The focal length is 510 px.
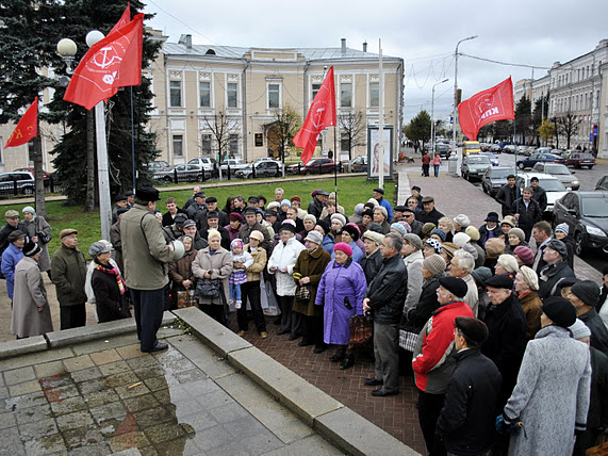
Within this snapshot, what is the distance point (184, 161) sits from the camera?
166 feet

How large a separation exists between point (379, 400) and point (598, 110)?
70.8 m

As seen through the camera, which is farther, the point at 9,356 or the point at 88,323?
the point at 88,323

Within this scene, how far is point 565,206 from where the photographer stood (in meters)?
15.7

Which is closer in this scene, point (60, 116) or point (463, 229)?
point (463, 229)

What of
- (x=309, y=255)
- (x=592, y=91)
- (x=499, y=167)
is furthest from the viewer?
(x=592, y=91)

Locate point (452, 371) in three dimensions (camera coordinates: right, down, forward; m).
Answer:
(1.37, 1.33, 4.74)

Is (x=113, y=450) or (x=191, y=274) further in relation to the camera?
(x=191, y=274)

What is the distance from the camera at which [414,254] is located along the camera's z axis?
6.68 metres

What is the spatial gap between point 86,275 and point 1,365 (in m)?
1.66

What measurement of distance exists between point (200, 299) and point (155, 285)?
230 centimetres

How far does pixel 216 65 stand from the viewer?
51.8 m

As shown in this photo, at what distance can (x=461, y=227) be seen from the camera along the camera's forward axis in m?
9.31

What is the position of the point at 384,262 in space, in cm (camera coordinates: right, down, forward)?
(102, 44, 642)

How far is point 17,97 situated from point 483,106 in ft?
52.6

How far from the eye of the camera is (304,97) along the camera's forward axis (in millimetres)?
54784

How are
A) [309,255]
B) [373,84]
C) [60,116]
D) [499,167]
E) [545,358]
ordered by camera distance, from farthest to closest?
[373,84], [499,167], [60,116], [309,255], [545,358]

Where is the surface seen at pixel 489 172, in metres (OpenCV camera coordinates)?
(10.14, -3.06, 27.95)

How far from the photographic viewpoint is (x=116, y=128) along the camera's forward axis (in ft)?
69.4

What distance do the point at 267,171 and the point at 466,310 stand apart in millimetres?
35079

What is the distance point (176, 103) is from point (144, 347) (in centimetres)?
4736

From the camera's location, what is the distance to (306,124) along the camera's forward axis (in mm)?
12634

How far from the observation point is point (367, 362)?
7.55m
